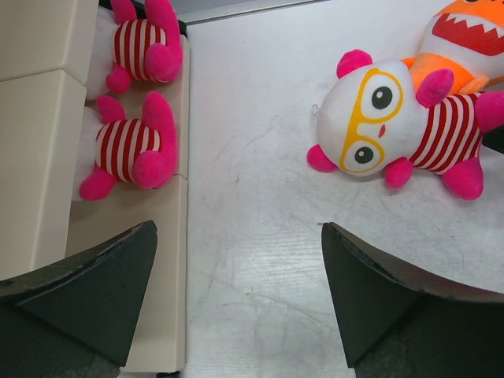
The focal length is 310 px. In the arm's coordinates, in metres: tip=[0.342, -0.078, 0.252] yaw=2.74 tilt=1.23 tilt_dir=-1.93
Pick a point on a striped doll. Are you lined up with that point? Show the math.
Striped doll: at (137, 150)
Going straight down, the gripper lands at: (276, 273)
Gap right in the image ≈ -0.148 m
Gap up in the image ≈ 0.128 m
Image right, in the arm's axes = (cos(yaw), sin(yaw)) = (cos(2.74), sin(2.74)) = (-0.920, 0.391)
Image up, in the arm's axes = (-sin(yaw), cos(yaw)) = (-0.391, -0.920)
Move = gap right × image right + gap up × image up = -0.148 × (-0.920, 0.391) + 0.128 × (-0.391, -0.920) = (0.086, -0.176) m
New position = tip + move = (0.342, -0.078) + (0.086, -0.176) = (0.428, -0.254) m
Distance to move = √(0.086² + (-0.176)²) = 0.196 m
Lined up (within 0.02 m)? 0.196 ≥ 0.02, so no
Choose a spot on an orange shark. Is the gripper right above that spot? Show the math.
Orange shark: at (462, 41)
Going straight down, the gripper lands at: (276, 273)
Gap right in the image ≈ 0.215 m
Gap up in the image ≈ 0.237 m
Image right, in the arm's axes = (cos(yaw), sin(yaw)) = (cos(2.74), sin(2.74)) = (-0.920, 0.391)
Image up, in the arm's axes = (-sin(yaw), cos(yaw)) = (-0.391, -0.920)
Move = gap right × image right + gap up × image up = 0.215 × (-0.920, 0.391) + 0.237 × (-0.391, -0.920) = (-0.290, -0.134) m
New position = tip + move = (0.342, -0.078) + (-0.290, -0.134) = (0.052, -0.212) m
Distance to move = √((-0.290)² + (-0.134)²) = 0.319 m
Lined up (within 0.02 m)? 0.319 ≥ 0.02, so no
